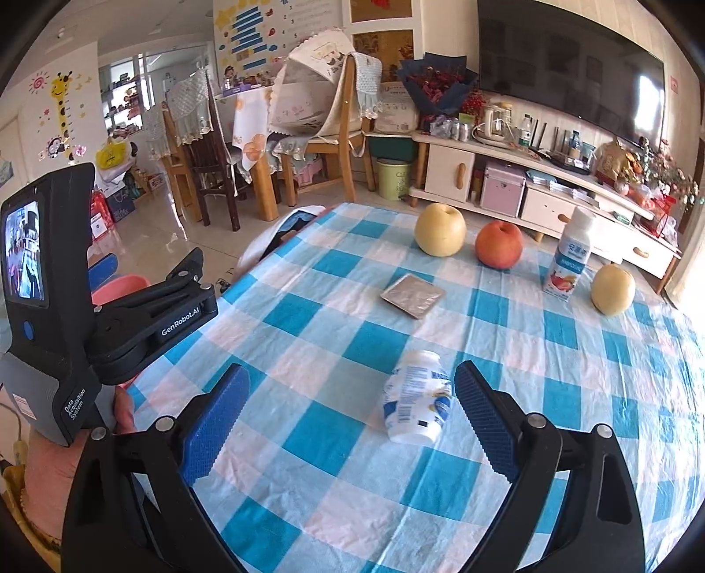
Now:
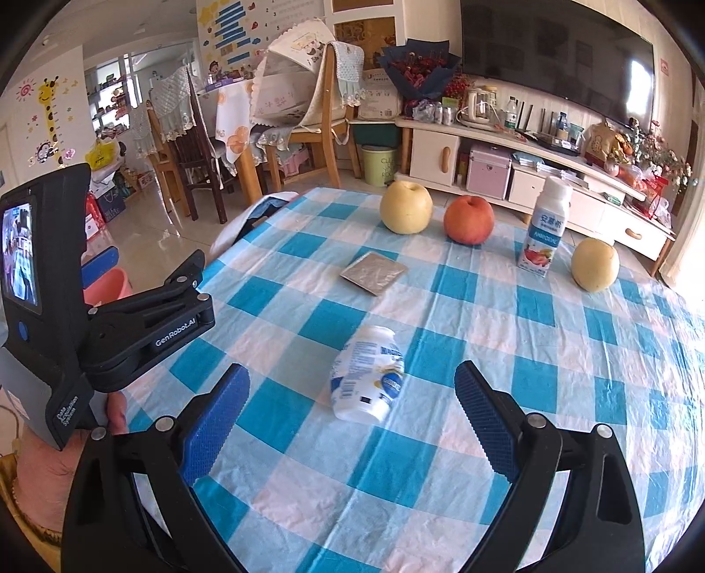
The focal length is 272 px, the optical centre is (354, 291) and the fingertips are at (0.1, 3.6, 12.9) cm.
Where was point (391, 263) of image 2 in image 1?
[429, 286]
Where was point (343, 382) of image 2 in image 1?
[398, 406]
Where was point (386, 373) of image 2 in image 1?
[438, 397]
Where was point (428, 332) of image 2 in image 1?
[468, 355]
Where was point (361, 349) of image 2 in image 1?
[412, 373]
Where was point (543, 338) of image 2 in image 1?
[569, 361]
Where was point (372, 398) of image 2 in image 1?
[428, 422]
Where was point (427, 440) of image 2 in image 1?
[472, 457]
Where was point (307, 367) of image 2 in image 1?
[355, 390]
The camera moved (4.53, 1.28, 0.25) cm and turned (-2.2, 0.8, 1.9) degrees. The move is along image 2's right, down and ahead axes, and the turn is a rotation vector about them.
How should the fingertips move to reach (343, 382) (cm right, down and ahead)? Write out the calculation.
In image 1: (398, 406)
Lens distortion: too large to triangulate
Depth by eye: about 20.9 cm
Right of the camera: about -0.9 cm
Down from the camera: about 7.2 cm
Offset = (right, down, depth) - fingertips = (-0.9, 7.2, 20.9) - (0.1, 3.6, 12.9) = (-1.0, 3.6, 8.0) cm
Would the fingertips close on that exact spot? no
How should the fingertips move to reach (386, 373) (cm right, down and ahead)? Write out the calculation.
In image 1: (438, 397)
Lens distortion: too large to triangulate
Depth by eye: about 21.3 cm
Right of the camera: about 2.6 cm
Down from the camera: about 6.6 cm
Offset = (right, down, depth) - fingertips = (2.6, 6.6, 21.3) - (0.1, 3.6, 12.9) = (2.5, 3.0, 8.4) cm
Would the fingertips close on that exact spot? no
